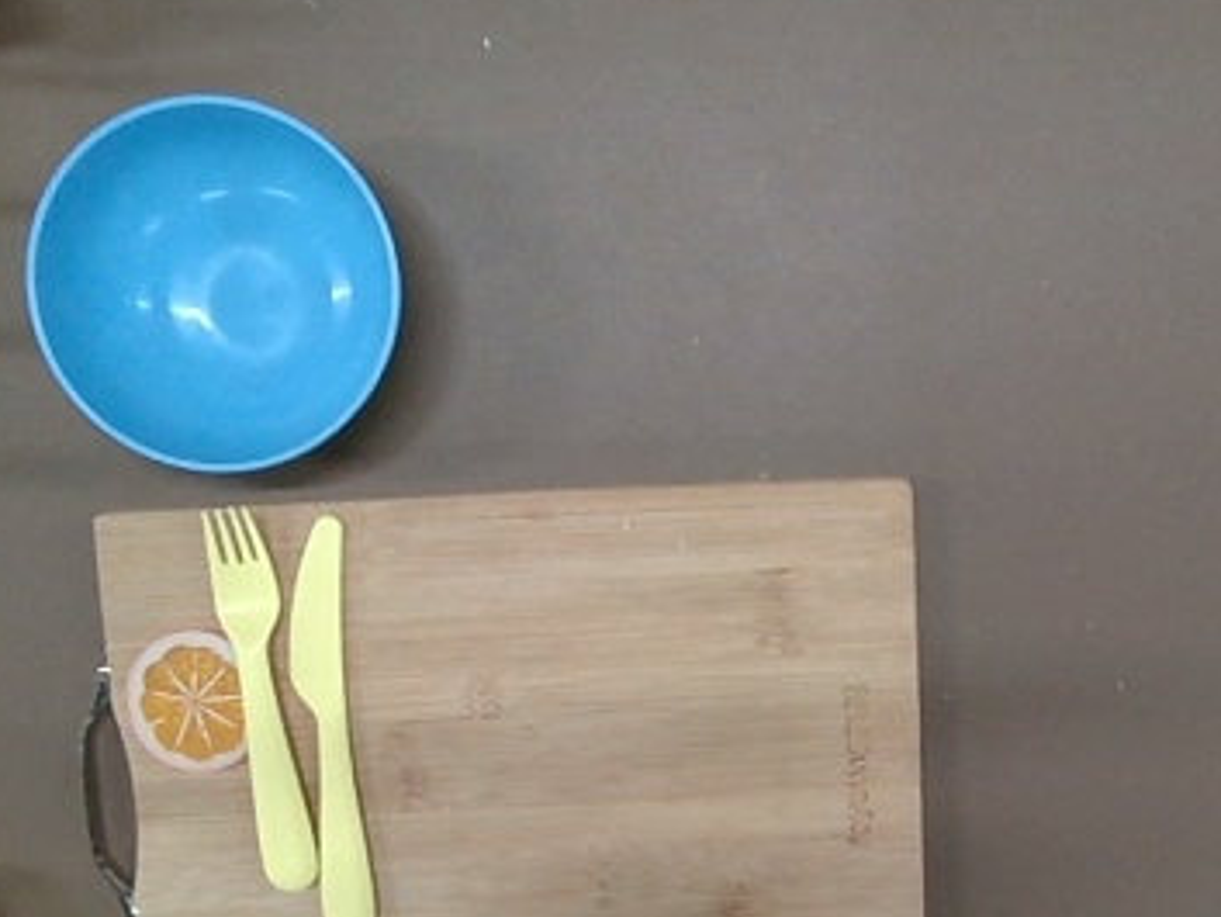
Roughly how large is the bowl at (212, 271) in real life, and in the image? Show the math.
Real size ≈ 13.5 cm
Opposite edges: (214, 95), (214, 472)
Size in pixels = 472 - 95 = 377 px
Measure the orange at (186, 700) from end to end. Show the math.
Real size ≈ 5.7 cm
Opposite edges: (186, 631), (186, 769)
Size in pixels = 769 - 631 = 138 px
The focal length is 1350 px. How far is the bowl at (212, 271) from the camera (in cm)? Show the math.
Depth = focal length · real size / size in pixels = 1350 · 13.5 / 377 = 48.3 cm
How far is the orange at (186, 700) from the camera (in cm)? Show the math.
Depth = focal length · real size / size in pixels = 1350 · 5.7 / 138 = 55.8 cm
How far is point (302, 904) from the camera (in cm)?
55.5
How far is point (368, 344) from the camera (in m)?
0.508
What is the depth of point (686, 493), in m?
0.540
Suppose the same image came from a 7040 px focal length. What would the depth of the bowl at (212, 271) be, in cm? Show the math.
Depth = focal length · real size / size in pixels = 7040 · 13.5 / 377 = 252.1 cm
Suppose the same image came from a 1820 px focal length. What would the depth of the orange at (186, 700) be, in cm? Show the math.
Depth = focal length · real size / size in pixels = 1820 · 5.7 / 138 = 75.2 cm
